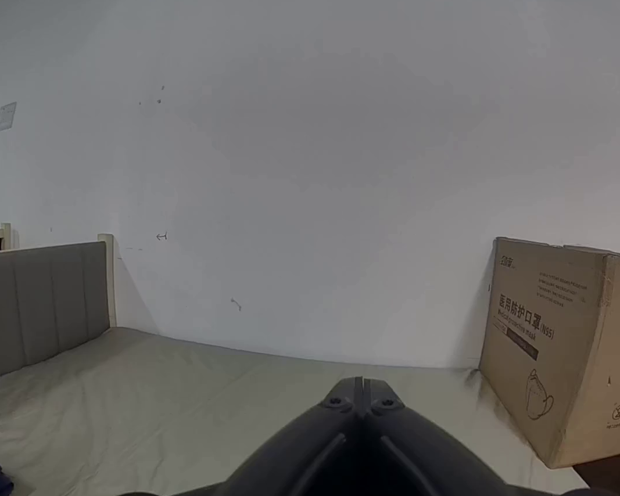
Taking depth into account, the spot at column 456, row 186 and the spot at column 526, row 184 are twenty-eight centimetres apart.
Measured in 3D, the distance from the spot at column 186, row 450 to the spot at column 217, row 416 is sixteen centimetres.
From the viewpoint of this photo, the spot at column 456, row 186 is one hundred six centimetres away.
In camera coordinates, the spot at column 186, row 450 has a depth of sixty centimetres.
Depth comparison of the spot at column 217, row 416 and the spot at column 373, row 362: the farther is the spot at column 373, row 362.
